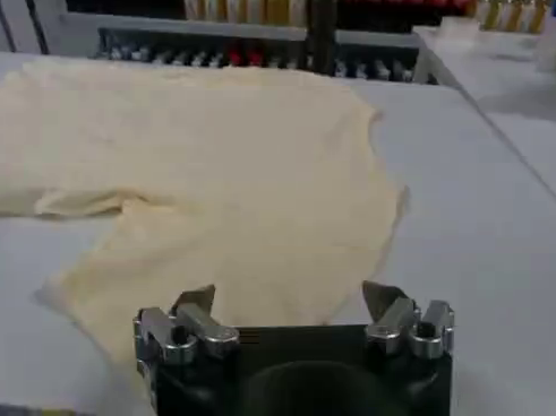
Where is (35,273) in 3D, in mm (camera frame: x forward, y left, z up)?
(265, 172, -46)

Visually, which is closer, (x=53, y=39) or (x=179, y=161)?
(x=179, y=161)

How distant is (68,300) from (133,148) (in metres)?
0.214

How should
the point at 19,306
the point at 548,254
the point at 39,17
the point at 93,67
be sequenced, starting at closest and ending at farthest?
the point at 19,306 → the point at 548,254 → the point at 93,67 → the point at 39,17

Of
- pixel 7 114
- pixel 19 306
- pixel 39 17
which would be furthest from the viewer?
pixel 39 17

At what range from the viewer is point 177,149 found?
0.420 metres

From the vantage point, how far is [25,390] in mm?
196

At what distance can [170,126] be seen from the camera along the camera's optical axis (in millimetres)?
468

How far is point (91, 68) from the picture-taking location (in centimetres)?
63.8

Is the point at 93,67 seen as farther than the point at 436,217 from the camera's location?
Yes

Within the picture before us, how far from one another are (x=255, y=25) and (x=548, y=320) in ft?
4.219

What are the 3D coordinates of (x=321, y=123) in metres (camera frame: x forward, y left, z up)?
(0.498, -0.057, 0.111)

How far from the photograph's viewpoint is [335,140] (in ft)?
1.506

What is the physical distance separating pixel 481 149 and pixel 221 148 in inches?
12.59

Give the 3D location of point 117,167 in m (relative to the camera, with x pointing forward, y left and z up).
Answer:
(0.383, 0.164, 0.041)

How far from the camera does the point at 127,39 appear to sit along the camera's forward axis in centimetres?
155.3

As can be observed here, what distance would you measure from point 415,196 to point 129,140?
0.318 m

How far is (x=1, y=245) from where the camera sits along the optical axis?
0.284 metres

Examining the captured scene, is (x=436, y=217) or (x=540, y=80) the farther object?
(x=540, y=80)

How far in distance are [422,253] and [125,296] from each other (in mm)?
226

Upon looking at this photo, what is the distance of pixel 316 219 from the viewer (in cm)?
32.9

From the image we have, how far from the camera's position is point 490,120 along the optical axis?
0.546 metres

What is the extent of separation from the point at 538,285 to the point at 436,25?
126.4 cm
